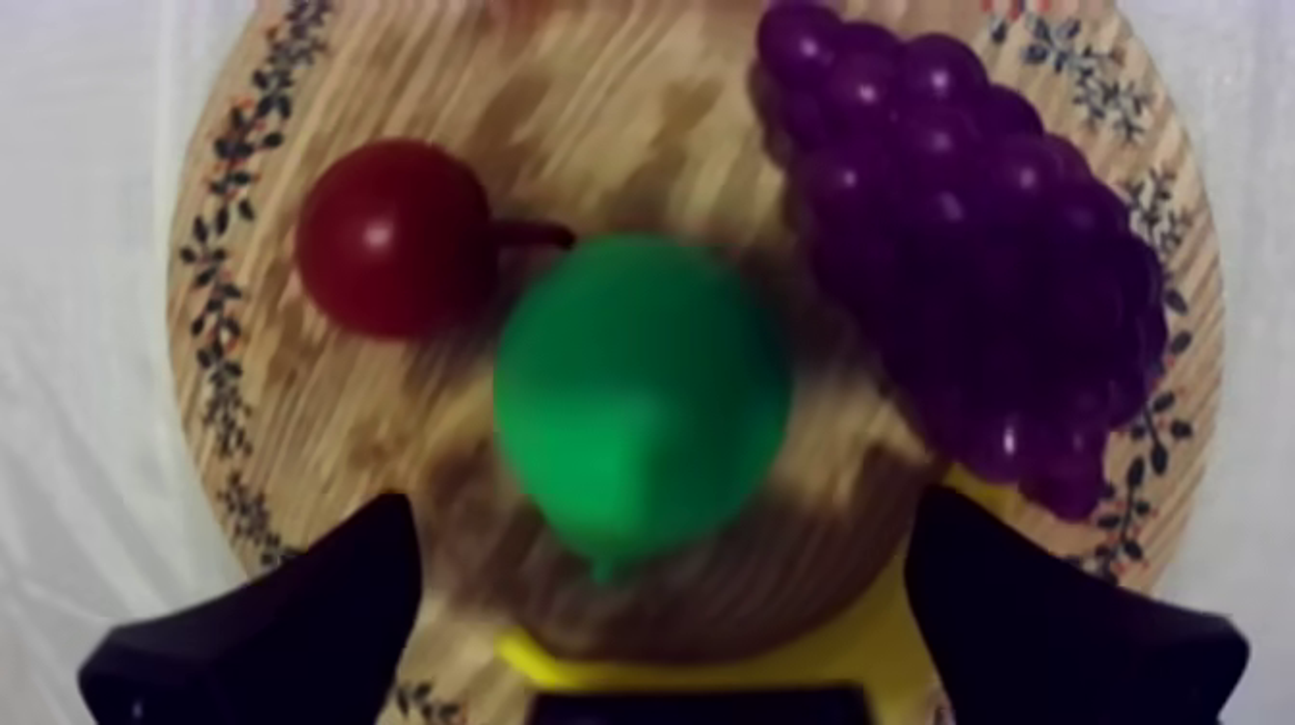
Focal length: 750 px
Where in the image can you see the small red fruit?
(396, 234)

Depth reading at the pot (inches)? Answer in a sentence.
I don't see a pot.

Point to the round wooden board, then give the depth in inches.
(251, 386), 8.8 inches

